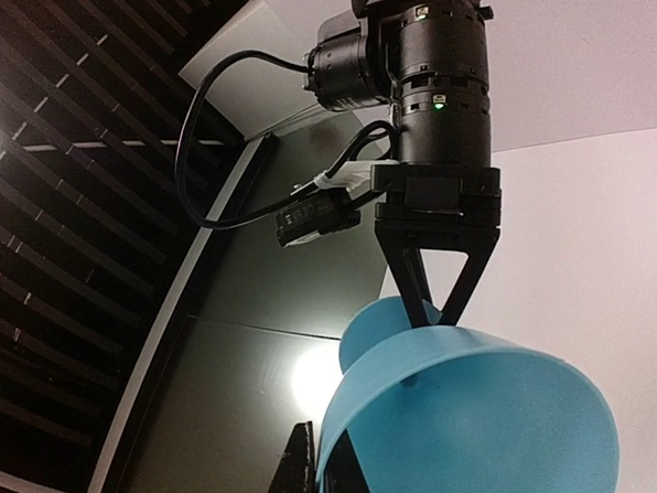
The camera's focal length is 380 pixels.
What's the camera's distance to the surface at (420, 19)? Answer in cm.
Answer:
19.0 centimeters
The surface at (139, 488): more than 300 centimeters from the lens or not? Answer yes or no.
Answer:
no
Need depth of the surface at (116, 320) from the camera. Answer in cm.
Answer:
141.3 centimeters
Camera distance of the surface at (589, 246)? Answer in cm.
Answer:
59.7 centimeters
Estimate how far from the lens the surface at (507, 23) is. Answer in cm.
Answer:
58.4 centimeters
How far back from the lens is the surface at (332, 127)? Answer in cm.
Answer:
158.8 centimeters
